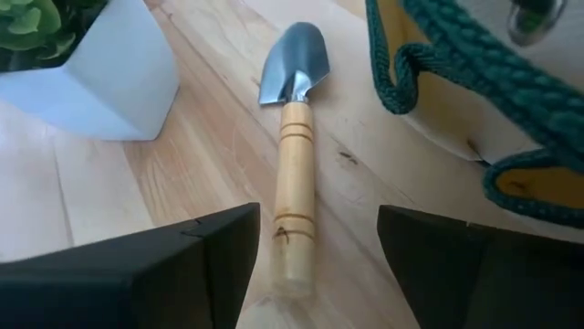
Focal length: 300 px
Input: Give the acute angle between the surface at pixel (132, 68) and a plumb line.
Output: 10 degrees.
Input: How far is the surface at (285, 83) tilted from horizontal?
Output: 20 degrees.
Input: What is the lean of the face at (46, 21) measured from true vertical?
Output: 28 degrees.
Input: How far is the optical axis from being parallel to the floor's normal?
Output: 32 degrees.
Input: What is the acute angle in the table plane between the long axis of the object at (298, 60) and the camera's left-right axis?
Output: 85 degrees.
